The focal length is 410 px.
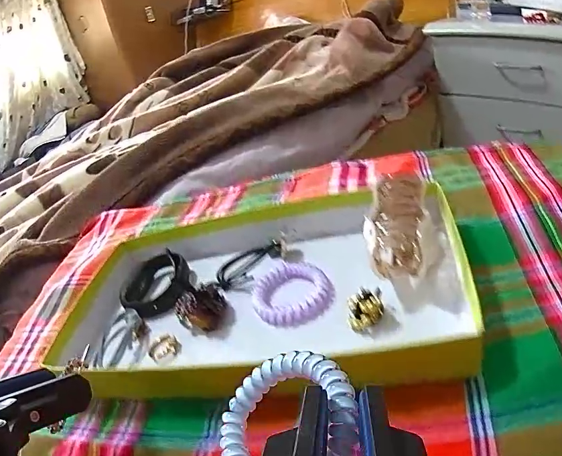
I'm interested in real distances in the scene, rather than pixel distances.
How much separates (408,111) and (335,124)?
0.241 meters

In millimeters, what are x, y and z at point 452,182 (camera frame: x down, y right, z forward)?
(-42, 144, 330)

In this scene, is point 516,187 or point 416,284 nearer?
point 416,284

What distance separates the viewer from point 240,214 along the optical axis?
0.324m

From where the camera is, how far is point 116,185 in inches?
23.84

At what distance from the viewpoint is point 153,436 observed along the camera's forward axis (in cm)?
20.4

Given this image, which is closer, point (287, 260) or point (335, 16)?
point (287, 260)

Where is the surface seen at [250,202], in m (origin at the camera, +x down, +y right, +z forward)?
(-0.025, -0.029, 0.396)

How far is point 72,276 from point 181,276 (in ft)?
0.542

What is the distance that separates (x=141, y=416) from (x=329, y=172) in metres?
0.274

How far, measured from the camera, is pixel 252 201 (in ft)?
1.296

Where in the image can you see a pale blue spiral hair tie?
(275, 409)

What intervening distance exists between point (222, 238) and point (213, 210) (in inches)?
3.27

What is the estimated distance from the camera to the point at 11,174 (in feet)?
6.021

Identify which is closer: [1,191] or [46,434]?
[46,434]

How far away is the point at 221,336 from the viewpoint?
0.254m

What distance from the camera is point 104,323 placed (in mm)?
309

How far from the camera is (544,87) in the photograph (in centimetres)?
66.3
